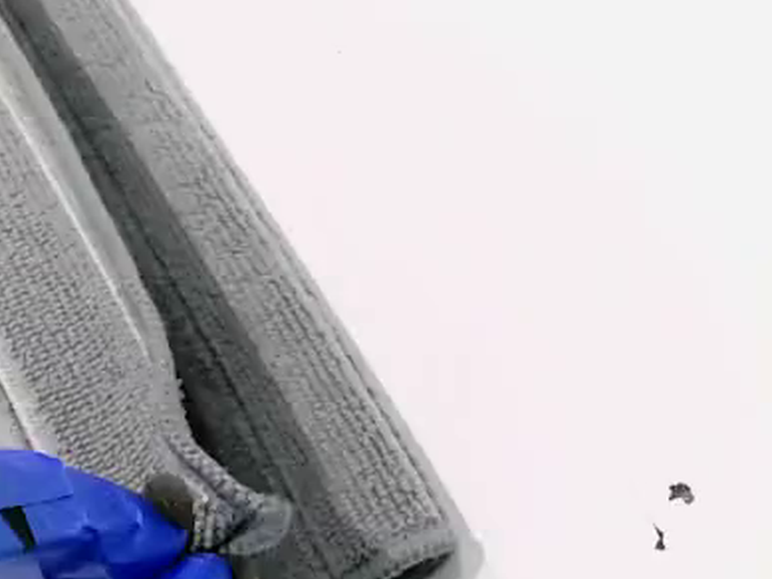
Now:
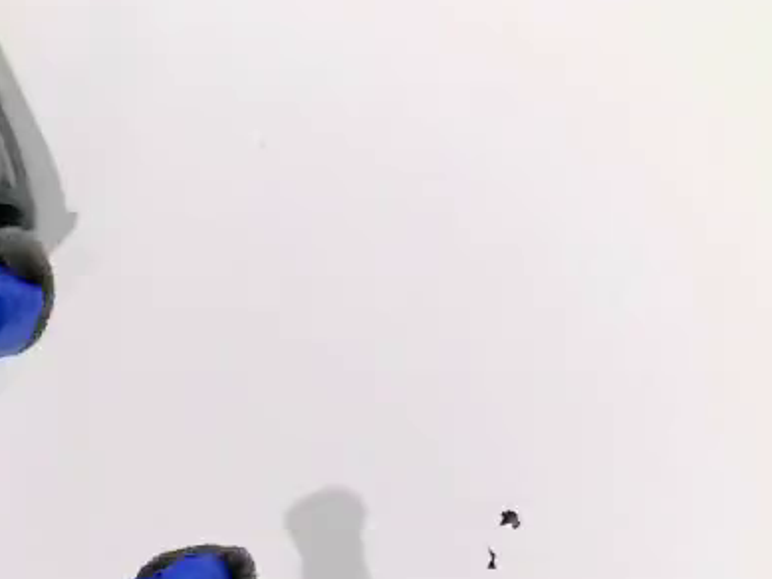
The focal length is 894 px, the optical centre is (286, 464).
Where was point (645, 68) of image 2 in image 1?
out of view
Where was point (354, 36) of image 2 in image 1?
out of view
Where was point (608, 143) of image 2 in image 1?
out of view
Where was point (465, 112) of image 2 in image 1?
out of view
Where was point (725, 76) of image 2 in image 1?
out of view
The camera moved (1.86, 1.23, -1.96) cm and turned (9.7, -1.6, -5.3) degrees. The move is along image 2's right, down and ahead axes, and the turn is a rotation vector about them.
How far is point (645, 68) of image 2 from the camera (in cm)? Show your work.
Same point in image 1: out of view, so can't triangulate
Depth ≈ 15.7 cm
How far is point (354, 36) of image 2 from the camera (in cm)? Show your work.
Same point in image 1: out of view, so can't triangulate
Depth ≈ 19.0 cm
